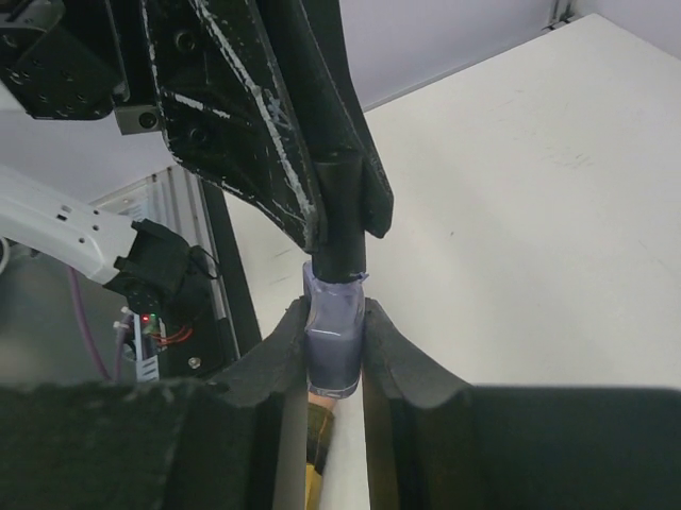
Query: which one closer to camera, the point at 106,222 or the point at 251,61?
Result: The point at 251,61
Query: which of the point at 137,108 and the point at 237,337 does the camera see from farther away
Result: The point at 237,337
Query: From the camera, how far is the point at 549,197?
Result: 0.528 metres
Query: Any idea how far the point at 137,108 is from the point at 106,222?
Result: 0.310 metres
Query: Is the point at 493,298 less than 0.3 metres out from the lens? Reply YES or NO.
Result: NO
